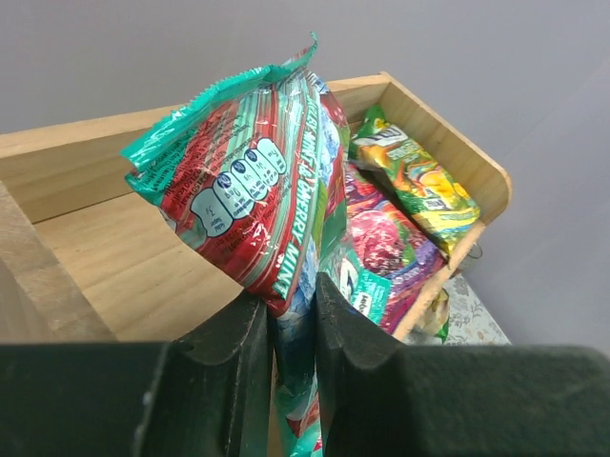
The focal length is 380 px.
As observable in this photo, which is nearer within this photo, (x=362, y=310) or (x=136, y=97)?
(x=362, y=310)

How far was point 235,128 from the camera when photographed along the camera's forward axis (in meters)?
0.111

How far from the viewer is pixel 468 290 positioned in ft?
3.382

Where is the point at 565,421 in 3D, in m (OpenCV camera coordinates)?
(0.021, 0.015, 0.029)

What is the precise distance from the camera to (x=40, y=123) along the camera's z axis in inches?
15.70

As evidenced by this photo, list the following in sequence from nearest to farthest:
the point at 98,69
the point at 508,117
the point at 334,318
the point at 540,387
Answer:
the point at 540,387 → the point at 334,318 → the point at 98,69 → the point at 508,117

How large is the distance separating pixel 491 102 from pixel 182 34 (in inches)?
25.21

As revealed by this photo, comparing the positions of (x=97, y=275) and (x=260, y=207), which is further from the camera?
(x=97, y=275)

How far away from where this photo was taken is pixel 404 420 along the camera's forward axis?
1.21 inches

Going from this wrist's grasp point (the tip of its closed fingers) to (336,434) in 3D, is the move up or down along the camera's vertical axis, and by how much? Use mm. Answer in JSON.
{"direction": "down", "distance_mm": 19}

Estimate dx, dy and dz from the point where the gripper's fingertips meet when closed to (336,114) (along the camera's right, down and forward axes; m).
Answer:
(0.017, -0.066, 0.003)

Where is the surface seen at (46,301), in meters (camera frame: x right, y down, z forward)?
(-0.089, 0.025, 0.131)

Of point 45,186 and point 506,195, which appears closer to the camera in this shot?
point 45,186

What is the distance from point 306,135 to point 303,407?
97mm

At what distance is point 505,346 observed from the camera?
0.107 feet

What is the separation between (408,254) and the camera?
27.2 cm

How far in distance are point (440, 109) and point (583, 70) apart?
407 mm

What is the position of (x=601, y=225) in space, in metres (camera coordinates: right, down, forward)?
(0.680, -0.015, 0.825)

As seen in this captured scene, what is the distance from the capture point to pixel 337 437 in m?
0.066

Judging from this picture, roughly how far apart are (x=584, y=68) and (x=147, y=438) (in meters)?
1.082

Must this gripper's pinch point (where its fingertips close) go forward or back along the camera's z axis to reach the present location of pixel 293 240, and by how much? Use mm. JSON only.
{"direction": "back", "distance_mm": 36}

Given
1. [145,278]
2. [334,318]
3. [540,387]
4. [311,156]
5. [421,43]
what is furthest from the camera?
[421,43]

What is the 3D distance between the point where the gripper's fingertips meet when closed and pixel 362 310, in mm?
83

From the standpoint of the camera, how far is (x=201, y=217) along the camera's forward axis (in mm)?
101

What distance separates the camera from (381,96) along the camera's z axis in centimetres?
41.8

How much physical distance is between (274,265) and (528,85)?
0.884 metres

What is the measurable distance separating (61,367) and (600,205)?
3.467ft
